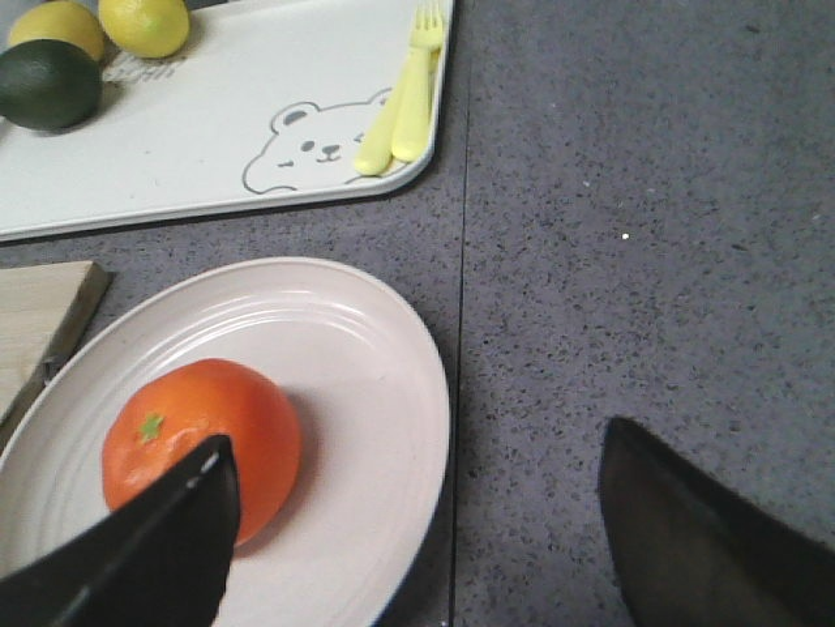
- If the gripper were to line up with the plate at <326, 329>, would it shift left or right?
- Left
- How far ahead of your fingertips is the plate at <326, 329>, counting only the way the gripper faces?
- About 18.2 centimetres
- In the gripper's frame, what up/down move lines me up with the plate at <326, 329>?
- Down: 5.0 centimetres
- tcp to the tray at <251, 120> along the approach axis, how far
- About 36.5 centimetres
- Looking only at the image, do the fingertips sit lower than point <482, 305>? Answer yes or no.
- Yes
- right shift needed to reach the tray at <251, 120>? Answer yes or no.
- No
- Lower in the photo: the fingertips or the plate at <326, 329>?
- The fingertips
